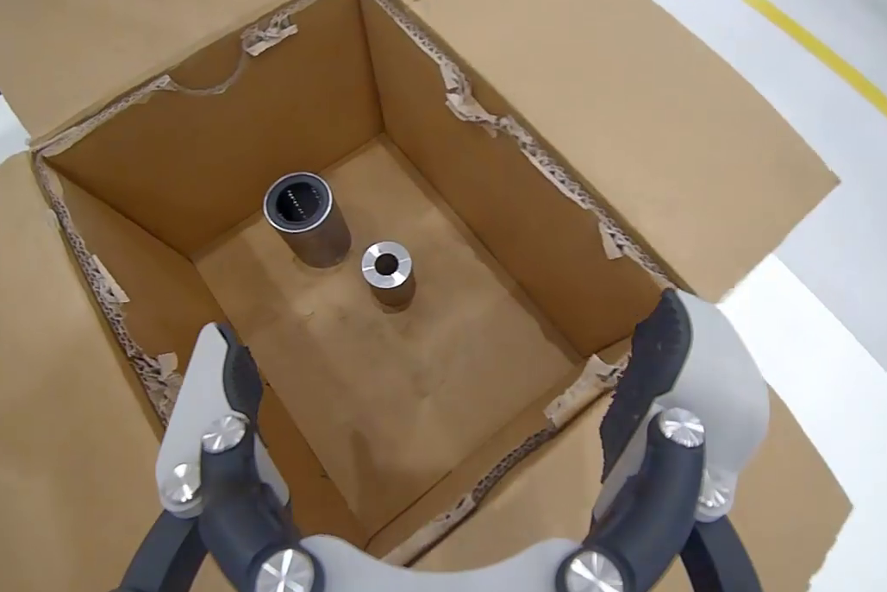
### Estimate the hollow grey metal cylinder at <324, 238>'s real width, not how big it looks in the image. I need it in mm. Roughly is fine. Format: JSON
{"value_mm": 47}

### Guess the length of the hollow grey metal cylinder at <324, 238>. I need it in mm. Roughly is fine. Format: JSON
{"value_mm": 79}

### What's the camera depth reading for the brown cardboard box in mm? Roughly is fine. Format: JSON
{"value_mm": 237}

